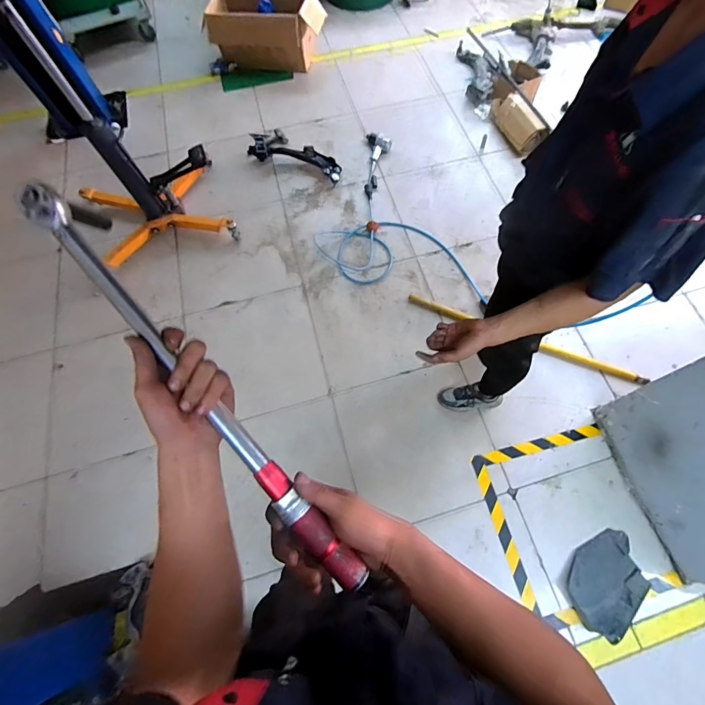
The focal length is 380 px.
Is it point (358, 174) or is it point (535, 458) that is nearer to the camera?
point (535, 458)

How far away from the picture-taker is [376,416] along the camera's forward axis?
1.615m

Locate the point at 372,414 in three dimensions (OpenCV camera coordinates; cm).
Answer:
(9.6, 25.9, 162.1)

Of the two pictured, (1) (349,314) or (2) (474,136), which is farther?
(2) (474,136)

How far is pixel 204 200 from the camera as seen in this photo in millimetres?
2223

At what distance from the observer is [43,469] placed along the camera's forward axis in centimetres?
165.9

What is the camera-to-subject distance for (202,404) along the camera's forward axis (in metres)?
0.404

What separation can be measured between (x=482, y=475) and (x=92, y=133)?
2.194 meters

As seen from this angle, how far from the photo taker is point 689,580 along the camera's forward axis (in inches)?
50.94

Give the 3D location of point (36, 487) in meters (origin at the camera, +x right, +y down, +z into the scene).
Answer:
(-1.257, 0.535, 1.634)

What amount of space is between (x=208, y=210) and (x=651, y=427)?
235.8cm

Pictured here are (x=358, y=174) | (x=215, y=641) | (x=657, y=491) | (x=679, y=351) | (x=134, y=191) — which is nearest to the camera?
(x=215, y=641)

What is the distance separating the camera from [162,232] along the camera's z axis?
2.095 m

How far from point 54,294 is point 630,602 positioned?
2764mm

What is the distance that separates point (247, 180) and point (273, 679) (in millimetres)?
2380

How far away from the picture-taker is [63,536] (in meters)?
1.530

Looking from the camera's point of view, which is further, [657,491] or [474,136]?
[474,136]

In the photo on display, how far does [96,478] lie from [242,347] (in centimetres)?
79.2

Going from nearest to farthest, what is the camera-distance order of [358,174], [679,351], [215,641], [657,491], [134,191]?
[215,641] → [657,491] → [679,351] → [134,191] → [358,174]

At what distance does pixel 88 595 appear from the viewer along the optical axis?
4.947 feet

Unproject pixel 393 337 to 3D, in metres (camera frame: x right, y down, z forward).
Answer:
(0.205, -0.076, 1.780)

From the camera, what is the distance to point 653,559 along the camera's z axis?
53.76 inches

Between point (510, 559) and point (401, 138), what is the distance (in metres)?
2.379
